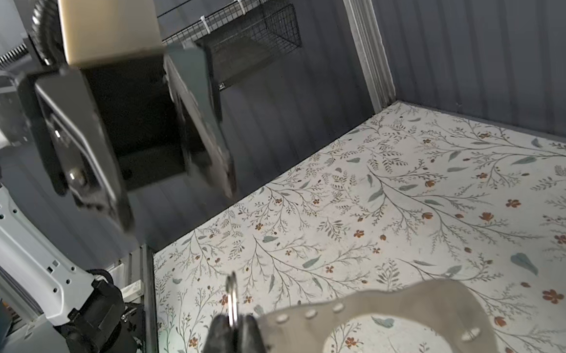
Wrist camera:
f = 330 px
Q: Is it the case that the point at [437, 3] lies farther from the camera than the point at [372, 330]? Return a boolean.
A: True
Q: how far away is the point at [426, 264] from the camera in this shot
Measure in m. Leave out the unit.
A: 0.494
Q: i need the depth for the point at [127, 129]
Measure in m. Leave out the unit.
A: 0.168
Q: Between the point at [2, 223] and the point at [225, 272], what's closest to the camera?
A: point at [2, 223]
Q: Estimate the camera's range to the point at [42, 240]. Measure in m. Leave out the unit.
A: 0.420
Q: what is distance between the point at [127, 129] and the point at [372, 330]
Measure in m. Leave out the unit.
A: 0.395
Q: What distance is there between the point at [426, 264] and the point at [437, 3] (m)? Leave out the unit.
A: 0.472
